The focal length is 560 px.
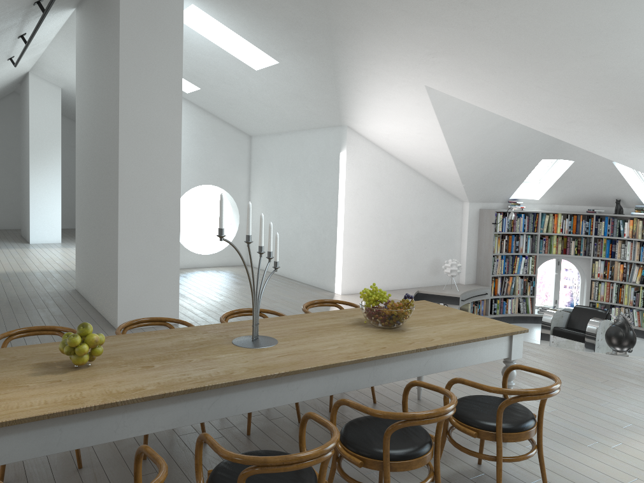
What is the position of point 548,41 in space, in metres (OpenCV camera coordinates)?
(1.90, -1.67, 4.68)

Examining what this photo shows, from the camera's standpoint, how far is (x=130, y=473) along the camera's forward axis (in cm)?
334

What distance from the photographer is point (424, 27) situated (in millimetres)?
5189

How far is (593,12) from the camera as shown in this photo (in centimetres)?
414

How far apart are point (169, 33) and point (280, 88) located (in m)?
2.12

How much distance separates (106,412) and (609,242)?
961cm

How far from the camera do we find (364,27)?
5.59 m

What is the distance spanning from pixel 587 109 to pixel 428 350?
3486mm

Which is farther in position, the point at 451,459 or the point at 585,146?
the point at 585,146

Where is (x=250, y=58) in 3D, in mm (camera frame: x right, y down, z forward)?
(-995, -2521, 7734)

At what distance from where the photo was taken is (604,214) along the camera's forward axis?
387 inches

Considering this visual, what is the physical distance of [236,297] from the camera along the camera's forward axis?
330 inches

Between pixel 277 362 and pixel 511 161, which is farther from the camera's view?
pixel 511 161

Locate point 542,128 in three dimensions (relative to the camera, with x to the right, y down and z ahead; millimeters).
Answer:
(2446, -1255, 6225)

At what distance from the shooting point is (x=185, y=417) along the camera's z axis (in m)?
2.58

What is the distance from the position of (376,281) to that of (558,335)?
2.82 metres

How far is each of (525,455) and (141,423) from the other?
1.98 metres

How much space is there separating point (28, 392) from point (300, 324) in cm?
171

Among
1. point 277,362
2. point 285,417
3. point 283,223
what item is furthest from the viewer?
point 283,223

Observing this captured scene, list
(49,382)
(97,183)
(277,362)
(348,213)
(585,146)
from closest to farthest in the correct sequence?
(49,382) < (277,362) < (585,146) < (97,183) < (348,213)

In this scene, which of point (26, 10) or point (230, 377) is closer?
point (230, 377)

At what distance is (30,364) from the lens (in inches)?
109

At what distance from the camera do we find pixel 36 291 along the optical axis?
27.3ft
